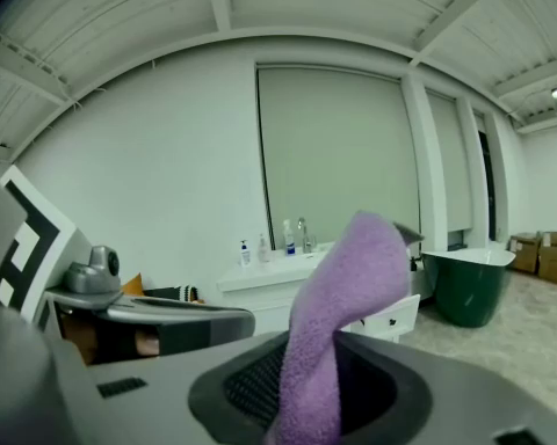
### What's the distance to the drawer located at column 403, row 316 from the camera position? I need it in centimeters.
Along the camera's viewing axis, the drawer located at column 403, row 316 is 60.3 cm out.

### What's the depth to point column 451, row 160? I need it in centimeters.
The depth of point column 451, row 160 is 145.0 cm.

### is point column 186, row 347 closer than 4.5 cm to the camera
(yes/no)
no

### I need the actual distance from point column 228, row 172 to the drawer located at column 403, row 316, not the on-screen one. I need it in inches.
A string stretched from point column 228, row 172 to the drawer located at column 403, row 316 would measure 54.6 in.

